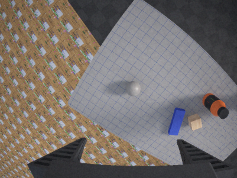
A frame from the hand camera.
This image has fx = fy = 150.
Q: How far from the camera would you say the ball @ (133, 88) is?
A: About 0.381 metres
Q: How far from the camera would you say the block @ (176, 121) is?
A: About 0.423 metres
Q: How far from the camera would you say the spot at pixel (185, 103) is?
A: About 0.421 metres
